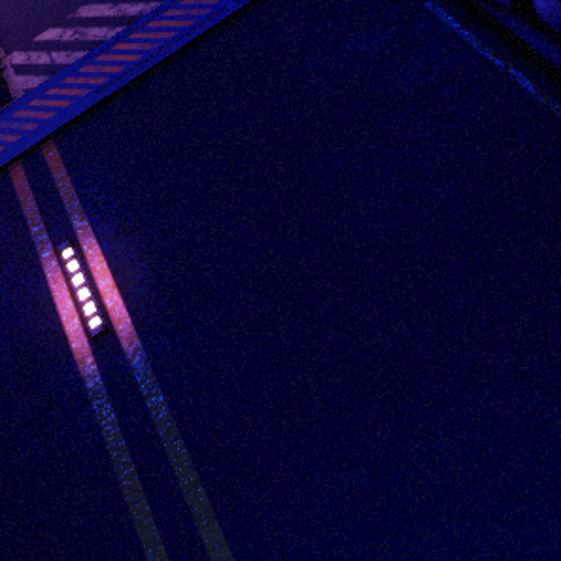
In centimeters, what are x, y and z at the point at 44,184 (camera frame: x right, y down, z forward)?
(-278, -115, 682)

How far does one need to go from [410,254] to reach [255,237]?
1459 mm

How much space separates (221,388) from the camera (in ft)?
17.7

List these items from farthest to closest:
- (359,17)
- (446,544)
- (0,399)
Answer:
1. (359,17)
2. (0,399)
3. (446,544)

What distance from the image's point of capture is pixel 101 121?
274 inches

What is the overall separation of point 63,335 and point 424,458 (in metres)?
3.54

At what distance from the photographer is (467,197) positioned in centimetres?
542

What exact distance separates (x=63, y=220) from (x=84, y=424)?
2.28 meters

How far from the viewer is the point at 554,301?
194 inches

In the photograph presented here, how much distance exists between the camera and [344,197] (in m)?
5.74

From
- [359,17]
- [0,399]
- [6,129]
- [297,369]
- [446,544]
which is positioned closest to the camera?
[446,544]

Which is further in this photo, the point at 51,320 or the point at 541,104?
the point at 51,320

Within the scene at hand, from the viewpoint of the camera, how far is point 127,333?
229 inches

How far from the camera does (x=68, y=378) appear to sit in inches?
229

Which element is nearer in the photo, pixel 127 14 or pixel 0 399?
pixel 0 399

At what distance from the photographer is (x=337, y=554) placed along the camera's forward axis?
4.71m

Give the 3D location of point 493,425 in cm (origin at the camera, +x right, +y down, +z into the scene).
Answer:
(155, 104, 474)

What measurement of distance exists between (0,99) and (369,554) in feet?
21.9

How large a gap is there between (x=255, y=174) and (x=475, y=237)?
219cm

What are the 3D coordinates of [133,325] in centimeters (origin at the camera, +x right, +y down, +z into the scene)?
(-144, 41, 583)

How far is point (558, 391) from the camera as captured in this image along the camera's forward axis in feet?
15.5

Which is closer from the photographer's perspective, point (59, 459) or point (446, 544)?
point (446, 544)

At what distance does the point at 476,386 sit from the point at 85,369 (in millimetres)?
3487
